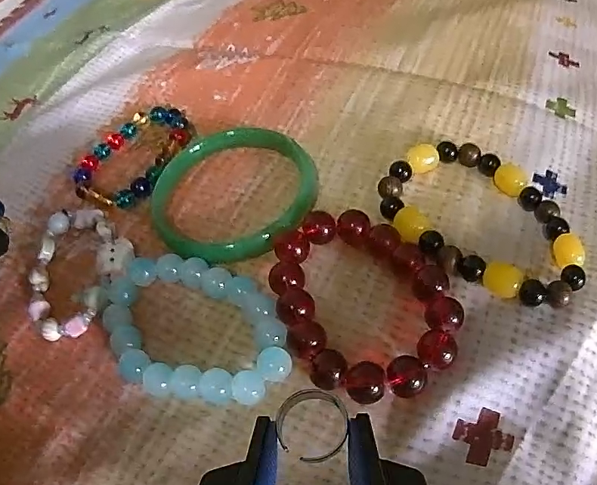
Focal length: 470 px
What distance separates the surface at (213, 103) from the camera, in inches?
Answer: The depth is 9.5 in.
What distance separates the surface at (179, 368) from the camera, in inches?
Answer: The depth is 5.9 in.
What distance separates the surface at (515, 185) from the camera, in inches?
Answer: The depth is 6.9 in.
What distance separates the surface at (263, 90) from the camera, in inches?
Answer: The depth is 9.5 in.
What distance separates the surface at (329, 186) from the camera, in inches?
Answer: The depth is 7.6 in.
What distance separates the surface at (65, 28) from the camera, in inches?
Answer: The depth is 13.9 in.
